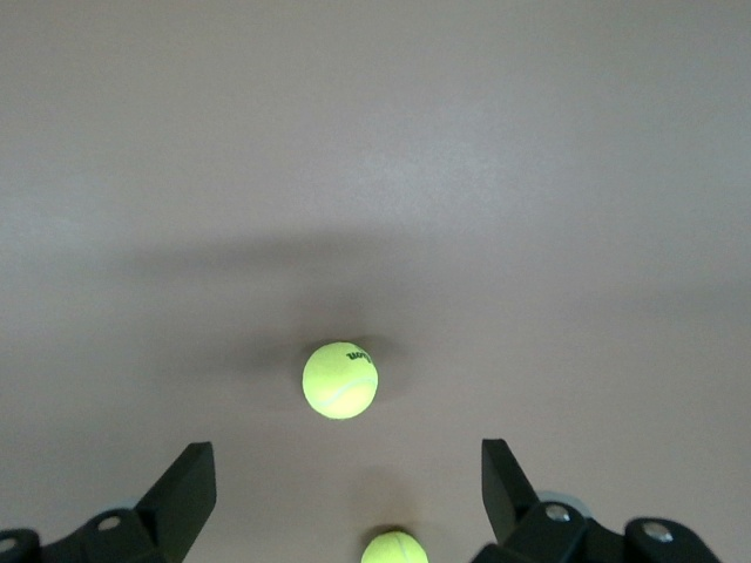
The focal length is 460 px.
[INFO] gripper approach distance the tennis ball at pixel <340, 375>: 0.211 metres
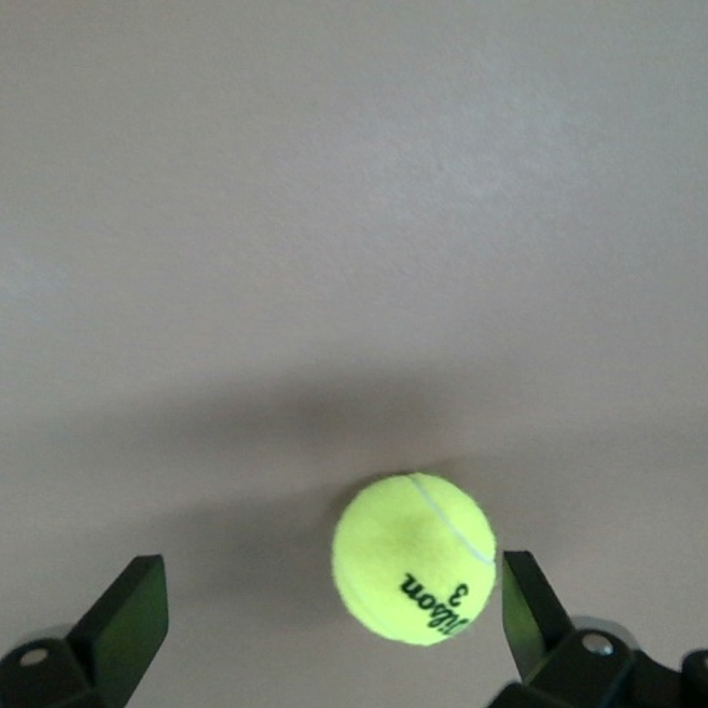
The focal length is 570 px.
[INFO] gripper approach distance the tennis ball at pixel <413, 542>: 0.053 metres
